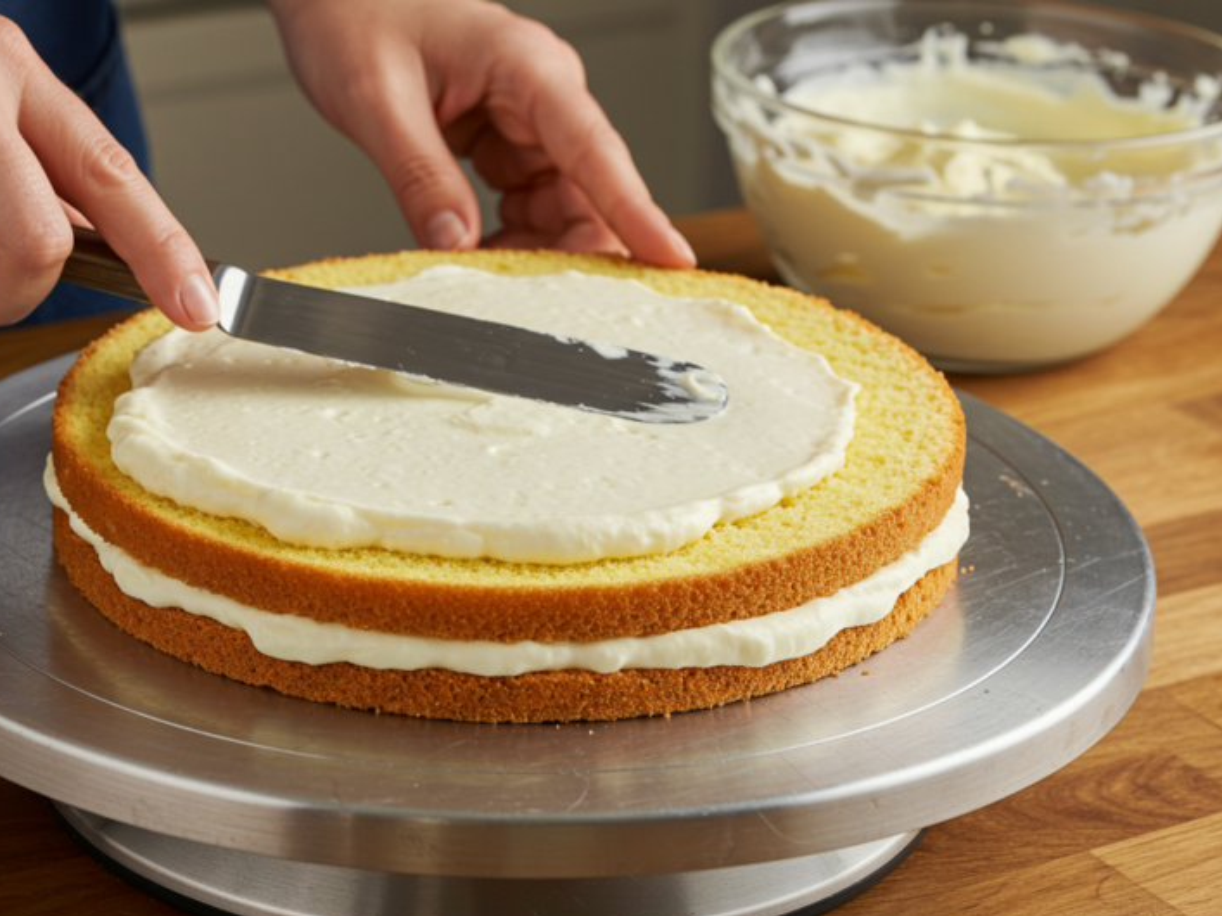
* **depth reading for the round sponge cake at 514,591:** 51 cm
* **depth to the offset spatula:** 60 cm
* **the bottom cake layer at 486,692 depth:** 51 cm
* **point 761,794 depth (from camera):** 48 cm
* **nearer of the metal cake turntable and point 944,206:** The metal cake turntable
